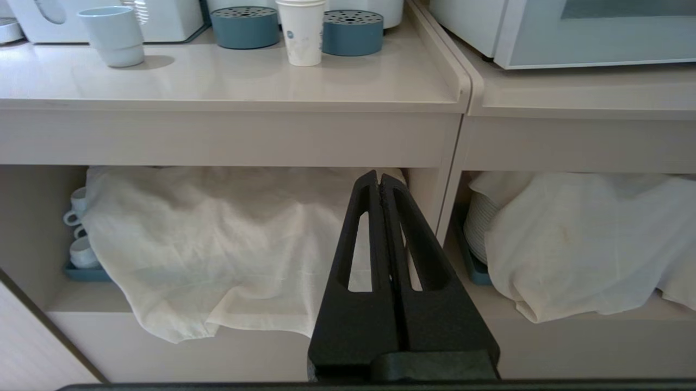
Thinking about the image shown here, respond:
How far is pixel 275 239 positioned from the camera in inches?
29.06

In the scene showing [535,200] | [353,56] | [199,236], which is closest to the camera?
[353,56]

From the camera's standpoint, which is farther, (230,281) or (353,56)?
(230,281)

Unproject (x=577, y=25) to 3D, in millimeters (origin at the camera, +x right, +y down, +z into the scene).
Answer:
(322, -243, 499)

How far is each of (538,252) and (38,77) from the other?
36.78 inches

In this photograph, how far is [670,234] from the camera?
0.72 m

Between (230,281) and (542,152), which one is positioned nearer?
(542,152)

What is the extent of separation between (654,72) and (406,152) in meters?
0.42

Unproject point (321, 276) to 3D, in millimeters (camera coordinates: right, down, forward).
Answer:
(-57, 161, 733)

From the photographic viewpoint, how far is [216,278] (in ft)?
2.60

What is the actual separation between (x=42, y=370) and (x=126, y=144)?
2.648ft

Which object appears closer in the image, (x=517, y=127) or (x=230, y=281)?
(x=517, y=127)

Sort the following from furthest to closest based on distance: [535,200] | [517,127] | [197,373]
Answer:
[197,373]
[535,200]
[517,127]

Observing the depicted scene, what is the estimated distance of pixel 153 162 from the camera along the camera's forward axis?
1.702 ft

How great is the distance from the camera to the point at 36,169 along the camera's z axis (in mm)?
749

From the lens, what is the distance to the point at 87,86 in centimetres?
49.2

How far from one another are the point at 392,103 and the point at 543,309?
0.59 meters

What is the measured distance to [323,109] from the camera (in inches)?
18.17

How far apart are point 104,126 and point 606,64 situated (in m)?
0.73

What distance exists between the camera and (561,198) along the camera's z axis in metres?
0.68

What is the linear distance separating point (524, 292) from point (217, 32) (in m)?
0.81

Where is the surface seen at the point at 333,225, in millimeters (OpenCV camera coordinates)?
(-32, 56, 730)

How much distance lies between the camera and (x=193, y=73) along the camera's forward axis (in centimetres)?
53.5
